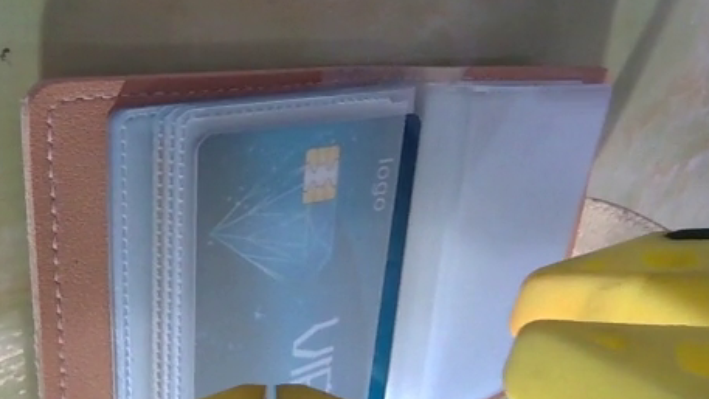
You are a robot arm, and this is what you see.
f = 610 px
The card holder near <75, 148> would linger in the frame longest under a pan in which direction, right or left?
left

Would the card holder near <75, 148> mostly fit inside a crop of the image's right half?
no

